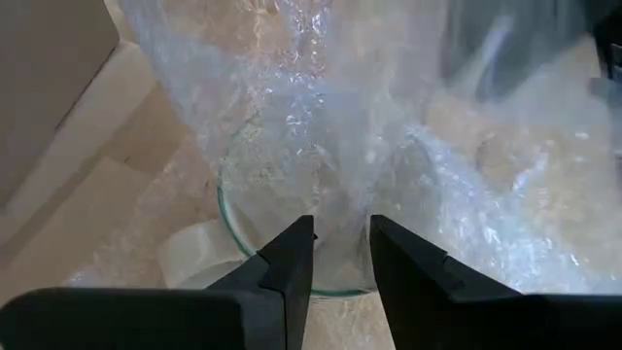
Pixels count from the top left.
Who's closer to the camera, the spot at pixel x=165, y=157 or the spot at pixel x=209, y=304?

the spot at pixel x=209, y=304

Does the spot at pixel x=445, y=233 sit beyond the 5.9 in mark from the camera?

yes

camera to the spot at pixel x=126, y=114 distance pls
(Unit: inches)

9.7 in

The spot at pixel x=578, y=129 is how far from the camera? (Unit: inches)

12.2 in

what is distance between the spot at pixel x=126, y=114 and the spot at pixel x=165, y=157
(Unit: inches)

2.1 in

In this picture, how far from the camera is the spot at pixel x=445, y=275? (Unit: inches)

2.5 in

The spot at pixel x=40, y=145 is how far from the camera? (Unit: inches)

8.3 in

